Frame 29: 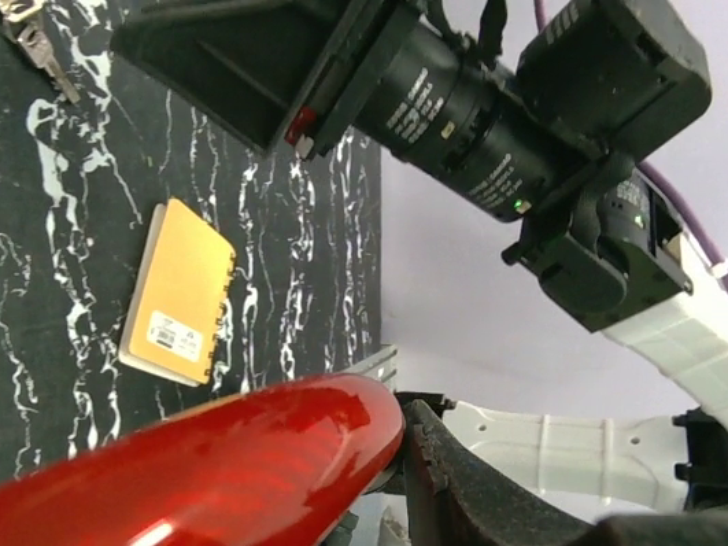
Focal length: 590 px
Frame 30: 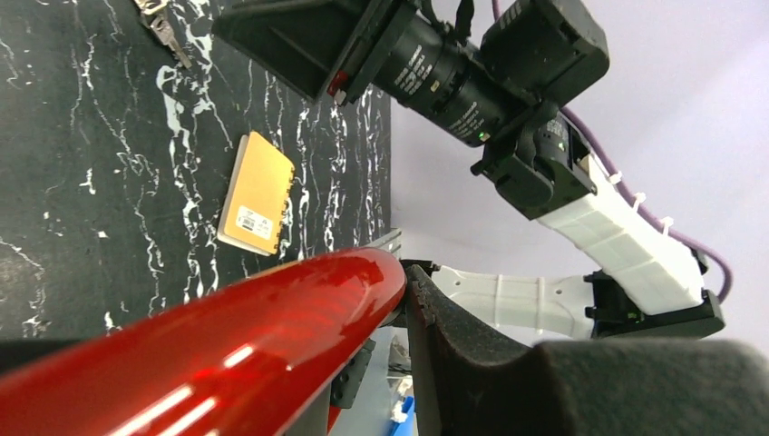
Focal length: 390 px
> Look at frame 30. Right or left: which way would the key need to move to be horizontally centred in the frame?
right
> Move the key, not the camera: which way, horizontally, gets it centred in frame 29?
right
